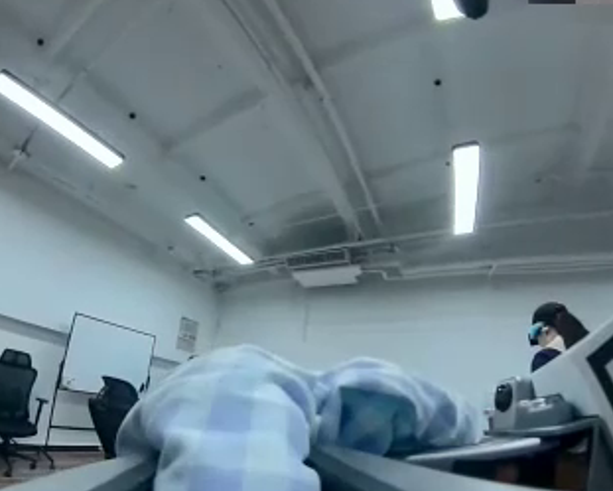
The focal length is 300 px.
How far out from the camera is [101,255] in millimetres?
3187

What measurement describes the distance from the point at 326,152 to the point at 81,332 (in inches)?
124.16

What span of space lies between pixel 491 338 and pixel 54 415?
5207mm

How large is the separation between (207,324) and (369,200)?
3235 millimetres

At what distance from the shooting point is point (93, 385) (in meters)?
2.438

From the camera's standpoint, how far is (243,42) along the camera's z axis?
1.964 metres

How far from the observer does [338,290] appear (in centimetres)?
448.4

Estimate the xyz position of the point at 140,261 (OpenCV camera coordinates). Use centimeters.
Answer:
(-228.7, 15.0, 375.0)

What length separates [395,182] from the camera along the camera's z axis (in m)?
3.529

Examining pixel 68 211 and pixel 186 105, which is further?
pixel 68 211

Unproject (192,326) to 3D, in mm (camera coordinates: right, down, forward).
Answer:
(-1813, 1265, 4379)

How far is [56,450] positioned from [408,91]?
493.7cm

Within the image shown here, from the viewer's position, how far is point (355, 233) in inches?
155.20

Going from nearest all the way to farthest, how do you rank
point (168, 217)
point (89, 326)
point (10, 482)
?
point (10, 482)
point (89, 326)
point (168, 217)

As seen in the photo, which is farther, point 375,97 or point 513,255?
point 513,255

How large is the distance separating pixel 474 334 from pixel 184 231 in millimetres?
4089

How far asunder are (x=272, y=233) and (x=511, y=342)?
135.33 inches

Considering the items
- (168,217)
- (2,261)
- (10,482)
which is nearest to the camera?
(10,482)

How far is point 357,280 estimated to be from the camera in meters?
4.464

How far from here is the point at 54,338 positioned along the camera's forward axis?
7.863 ft

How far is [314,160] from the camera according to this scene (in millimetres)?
2948

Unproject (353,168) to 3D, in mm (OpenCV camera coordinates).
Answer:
(513, -827, 3308)

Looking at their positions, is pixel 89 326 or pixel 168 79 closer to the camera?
pixel 168 79
